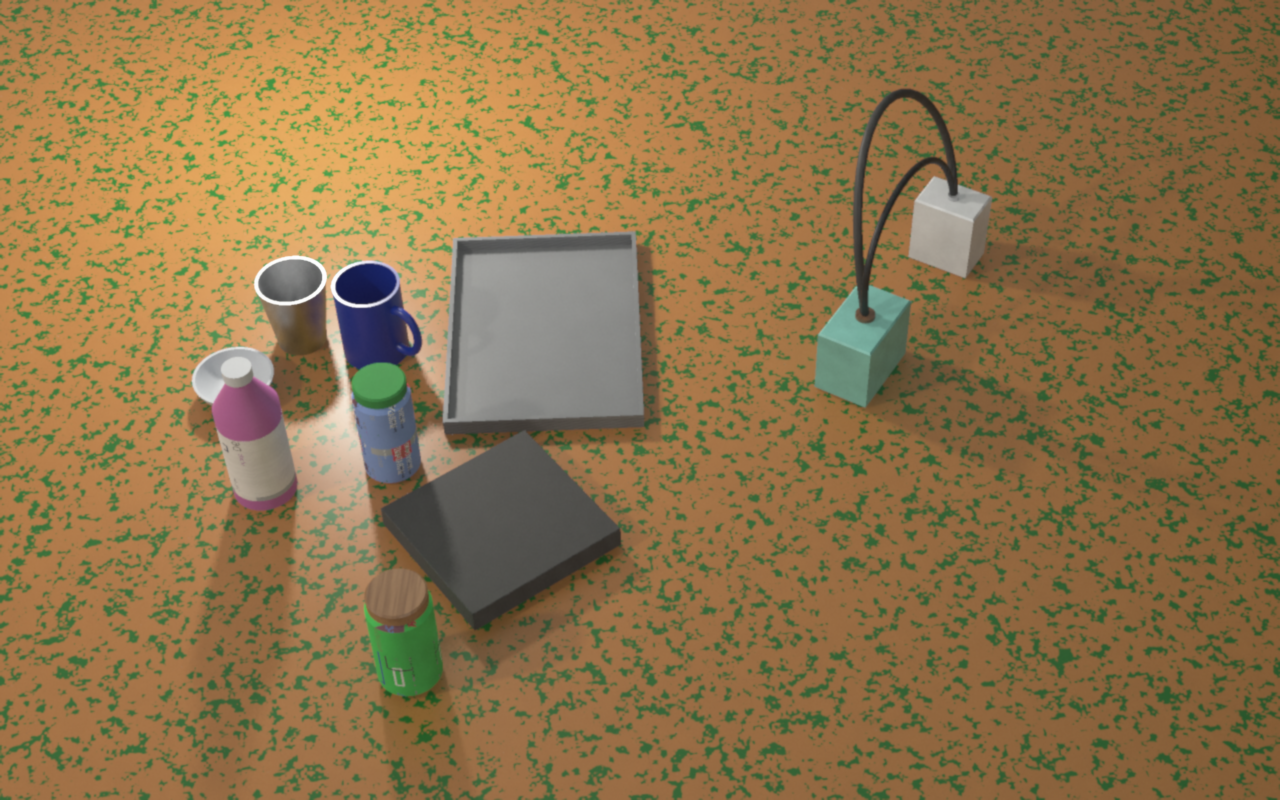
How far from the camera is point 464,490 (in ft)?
6.39

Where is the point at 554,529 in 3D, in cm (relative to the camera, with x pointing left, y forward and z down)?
(8.7, 191.0, 13.2)

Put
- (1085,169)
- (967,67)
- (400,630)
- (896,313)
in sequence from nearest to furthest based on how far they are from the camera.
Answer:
(400,630), (896,313), (1085,169), (967,67)

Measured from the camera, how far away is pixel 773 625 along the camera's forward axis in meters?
1.85

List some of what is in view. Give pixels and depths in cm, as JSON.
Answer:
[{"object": "jar", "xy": [403, 632], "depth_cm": 172.5}]

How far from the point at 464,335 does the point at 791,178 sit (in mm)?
476

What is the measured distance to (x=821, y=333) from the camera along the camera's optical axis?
201.8 centimetres

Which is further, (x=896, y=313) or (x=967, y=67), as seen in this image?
(x=967, y=67)

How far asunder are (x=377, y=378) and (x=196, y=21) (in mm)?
905

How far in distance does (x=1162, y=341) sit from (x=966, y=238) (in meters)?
0.25

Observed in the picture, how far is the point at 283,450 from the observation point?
1935 mm

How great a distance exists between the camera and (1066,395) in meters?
2.06

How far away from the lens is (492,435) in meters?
2.04

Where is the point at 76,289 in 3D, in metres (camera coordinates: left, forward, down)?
(0.666, 2.216, -0.131)

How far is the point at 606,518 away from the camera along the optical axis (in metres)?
1.92

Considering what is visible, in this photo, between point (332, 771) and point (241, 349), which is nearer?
point (332, 771)

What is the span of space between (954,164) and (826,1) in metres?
0.54

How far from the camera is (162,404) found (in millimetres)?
2082
